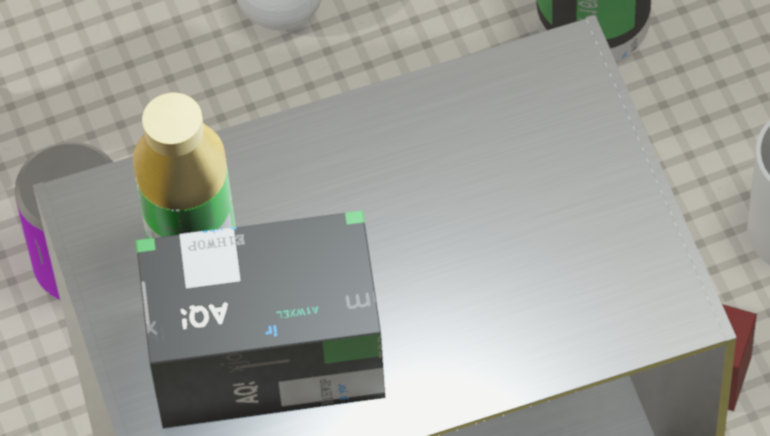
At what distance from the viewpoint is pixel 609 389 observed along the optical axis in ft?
7.026

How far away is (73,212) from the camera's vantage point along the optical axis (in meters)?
1.903

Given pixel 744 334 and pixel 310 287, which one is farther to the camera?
pixel 744 334

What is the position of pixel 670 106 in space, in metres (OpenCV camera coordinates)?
(0.209, -0.081, 2.564)

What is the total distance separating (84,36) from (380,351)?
2.863ft

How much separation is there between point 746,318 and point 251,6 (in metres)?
0.445

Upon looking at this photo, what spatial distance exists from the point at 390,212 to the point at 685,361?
0.200 m

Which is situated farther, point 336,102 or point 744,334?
point 744,334

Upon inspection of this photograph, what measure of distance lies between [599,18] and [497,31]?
0.349 ft

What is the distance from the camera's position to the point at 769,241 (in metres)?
2.468

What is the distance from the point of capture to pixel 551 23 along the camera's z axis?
2554mm

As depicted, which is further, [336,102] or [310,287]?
[336,102]

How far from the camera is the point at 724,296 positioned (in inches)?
97.79

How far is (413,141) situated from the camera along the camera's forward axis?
1.918 metres

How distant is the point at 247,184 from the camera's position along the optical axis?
1908mm

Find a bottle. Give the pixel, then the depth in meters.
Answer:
(181,171), 1.790 meters

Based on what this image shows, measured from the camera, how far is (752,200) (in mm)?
2464

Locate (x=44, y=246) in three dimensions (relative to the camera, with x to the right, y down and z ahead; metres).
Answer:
(-0.236, 0.020, 2.429)
